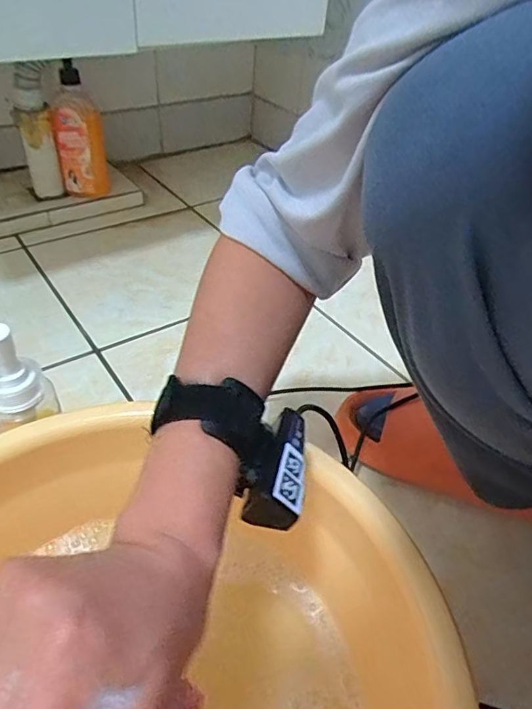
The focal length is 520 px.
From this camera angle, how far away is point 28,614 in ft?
0.580

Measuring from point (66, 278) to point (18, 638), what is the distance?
27.70 inches

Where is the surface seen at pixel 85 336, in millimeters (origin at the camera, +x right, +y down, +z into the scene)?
(-242, -24, 695)

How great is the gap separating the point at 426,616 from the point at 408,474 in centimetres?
23.1

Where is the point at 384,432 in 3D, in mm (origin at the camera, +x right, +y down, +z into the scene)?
(122, 81, 537)

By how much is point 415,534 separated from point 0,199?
2.950ft

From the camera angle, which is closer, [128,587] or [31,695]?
[31,695]

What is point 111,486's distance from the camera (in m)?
0.446

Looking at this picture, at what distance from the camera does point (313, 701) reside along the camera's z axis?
36.7cm

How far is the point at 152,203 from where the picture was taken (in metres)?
1.027

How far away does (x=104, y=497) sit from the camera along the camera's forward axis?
0.448 metres

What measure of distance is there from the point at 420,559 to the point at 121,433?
0.241 meters

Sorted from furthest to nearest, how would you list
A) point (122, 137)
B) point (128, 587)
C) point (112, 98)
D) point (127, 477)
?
point (122, 137), point (112, 98), point (127, 477), point (128, 587)

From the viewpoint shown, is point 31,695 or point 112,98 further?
point 112,98

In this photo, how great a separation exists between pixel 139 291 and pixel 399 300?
1.983ft

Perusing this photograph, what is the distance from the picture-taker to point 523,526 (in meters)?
0.501

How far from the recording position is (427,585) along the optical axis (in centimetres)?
32.0

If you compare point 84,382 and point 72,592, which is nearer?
point 72,592

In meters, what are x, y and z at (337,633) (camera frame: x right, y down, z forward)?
(0.054, 0.211, 0.393)

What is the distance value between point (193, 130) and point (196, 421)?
1218mm

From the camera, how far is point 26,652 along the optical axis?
0.171m

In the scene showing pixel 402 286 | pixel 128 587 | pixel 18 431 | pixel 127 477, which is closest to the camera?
pixel 128 587

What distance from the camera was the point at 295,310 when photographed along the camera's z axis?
12.92 inches
